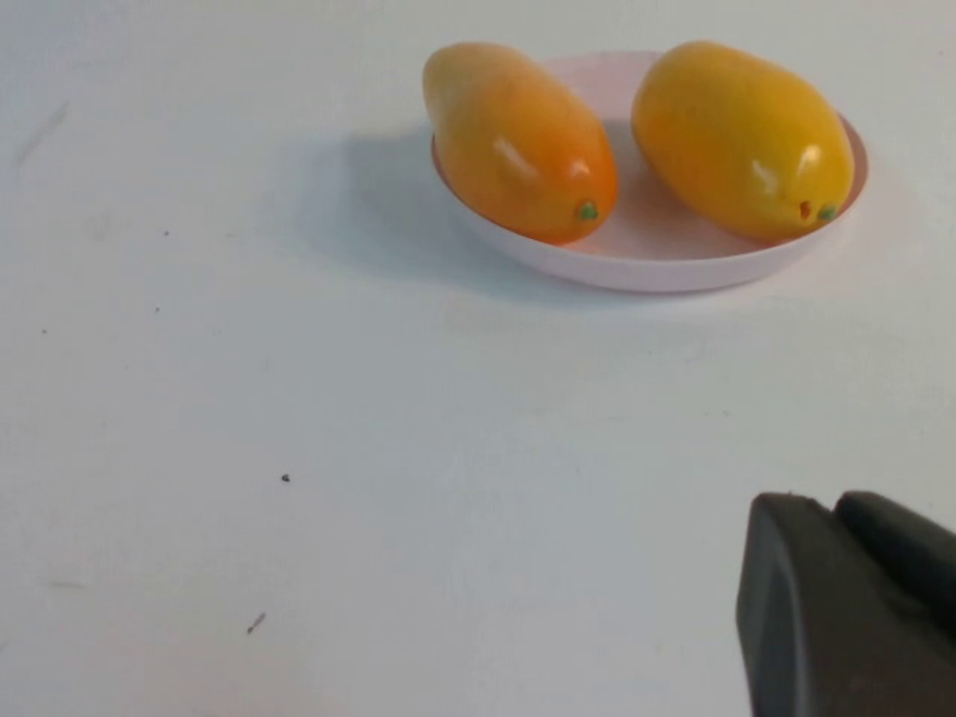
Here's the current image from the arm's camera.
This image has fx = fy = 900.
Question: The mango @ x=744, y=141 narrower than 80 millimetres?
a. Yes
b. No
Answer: a

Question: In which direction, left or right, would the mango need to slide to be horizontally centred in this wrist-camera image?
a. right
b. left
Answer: b

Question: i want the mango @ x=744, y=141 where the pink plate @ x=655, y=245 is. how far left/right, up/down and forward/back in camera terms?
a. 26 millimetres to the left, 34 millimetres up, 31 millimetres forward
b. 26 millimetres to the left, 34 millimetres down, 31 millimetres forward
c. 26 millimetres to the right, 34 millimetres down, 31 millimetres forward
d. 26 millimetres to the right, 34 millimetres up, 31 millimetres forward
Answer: b

